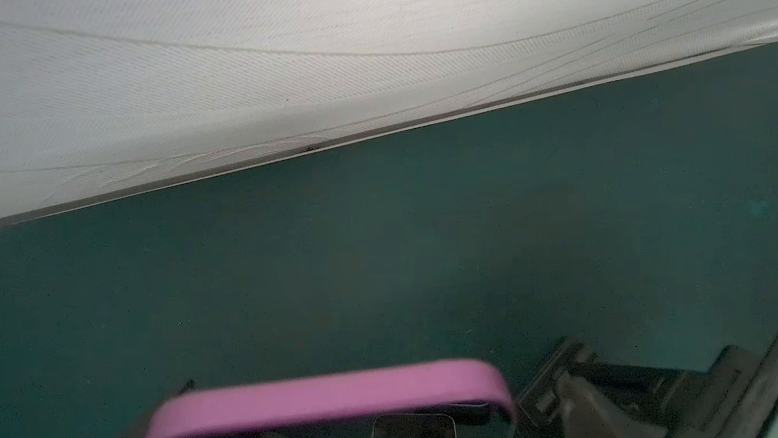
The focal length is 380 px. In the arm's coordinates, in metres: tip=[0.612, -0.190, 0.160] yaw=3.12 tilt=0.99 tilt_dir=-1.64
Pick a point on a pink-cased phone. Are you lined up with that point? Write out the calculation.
Pink-cased phone: pixel (323, 404)
Spot straight below the gripper: (375, 406)
Offset right in the picture: about -0.011 m
Offset up in the picture: about 0.000 m
Picture right, in the arm's axes = (cos(yaw), sin(yaw)) = (cos(3.12), sin(3.12)) = (-1.000, 0.022)
Picture up, in the arm's axes = (-sin(yaw), cos(yaw)) = (-0.022, -1.000)
Move = offset right * picture right + offset up * picture up = -0.011 * (-1.000, 0.022) + 0.000 * (-0.022, -1.000) = (0.011, 0.000) m
Target = tip + move = (0.612, -0.190) + (0.011, 0.000) = (0.623, -0.190) m
Length of the move = sqrt(0.011^2 + 0.000^2) = 0.011 m
Lined up (within 0.02 m)? 0.011 < 0.02, so yes
